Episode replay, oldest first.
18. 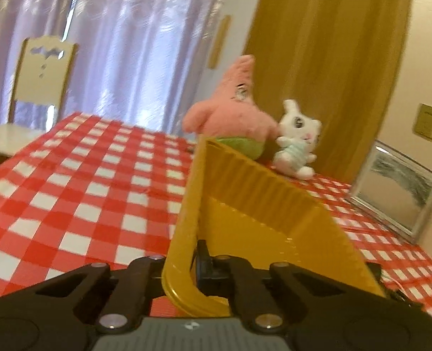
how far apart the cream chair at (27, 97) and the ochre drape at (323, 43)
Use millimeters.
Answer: 1454 millimetres.
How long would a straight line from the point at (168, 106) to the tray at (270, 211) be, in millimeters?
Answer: 1240 millimetres.
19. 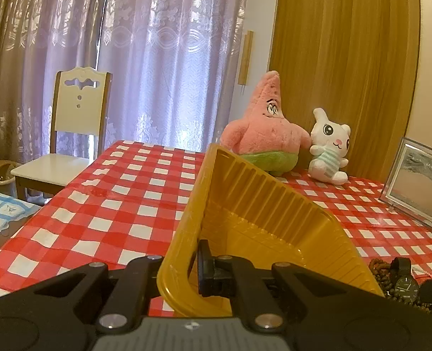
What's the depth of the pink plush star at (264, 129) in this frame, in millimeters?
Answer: 566 millimetres.
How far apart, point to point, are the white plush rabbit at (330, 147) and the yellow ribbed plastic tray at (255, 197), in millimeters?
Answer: 369 millimetres.
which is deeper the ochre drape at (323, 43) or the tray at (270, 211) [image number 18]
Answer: The ochre drape.
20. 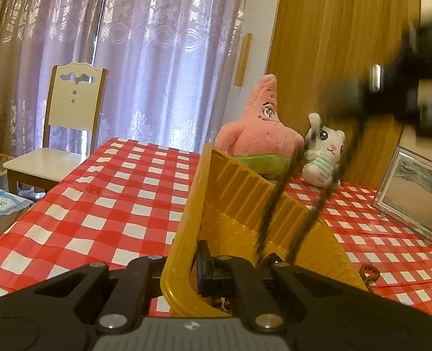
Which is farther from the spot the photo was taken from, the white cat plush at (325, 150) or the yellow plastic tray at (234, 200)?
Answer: The white cat plush.
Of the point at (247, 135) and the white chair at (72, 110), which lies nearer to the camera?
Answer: The point at (247, 135).
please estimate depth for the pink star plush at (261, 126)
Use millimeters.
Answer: 578 millimetres.
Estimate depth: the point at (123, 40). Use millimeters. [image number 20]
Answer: 1325 millimetres.
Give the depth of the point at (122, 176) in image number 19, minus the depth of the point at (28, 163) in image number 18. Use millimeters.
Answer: 163 millimetres.
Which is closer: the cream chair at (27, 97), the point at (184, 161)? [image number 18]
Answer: The point at (184, 161).
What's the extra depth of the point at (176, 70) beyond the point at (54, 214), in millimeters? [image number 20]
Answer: 1138 millimetres.
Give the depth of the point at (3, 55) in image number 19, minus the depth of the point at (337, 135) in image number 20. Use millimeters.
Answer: 621 millimetres.
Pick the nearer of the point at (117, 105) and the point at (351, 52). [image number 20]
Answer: The point at (351, 52).
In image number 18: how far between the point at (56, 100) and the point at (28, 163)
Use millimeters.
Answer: 1149 millimetres.
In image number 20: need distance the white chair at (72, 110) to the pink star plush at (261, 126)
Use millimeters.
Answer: 1212 millimetres.
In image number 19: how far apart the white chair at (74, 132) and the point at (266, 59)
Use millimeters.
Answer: 1257 millimetres.
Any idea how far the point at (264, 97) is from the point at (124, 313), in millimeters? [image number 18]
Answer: 650 millimetres.
